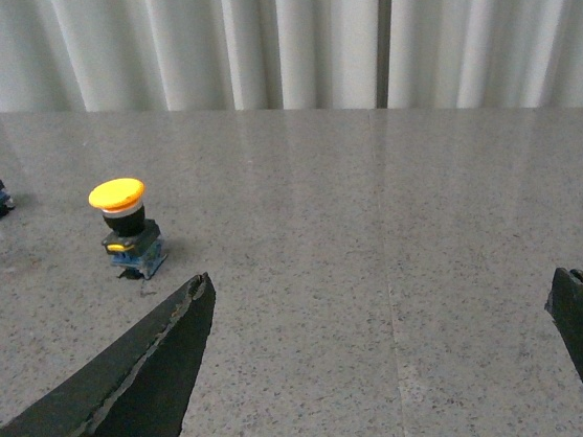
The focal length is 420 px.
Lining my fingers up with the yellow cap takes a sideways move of 17.0 cm left.
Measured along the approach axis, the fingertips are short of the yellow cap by 18.9 cm.
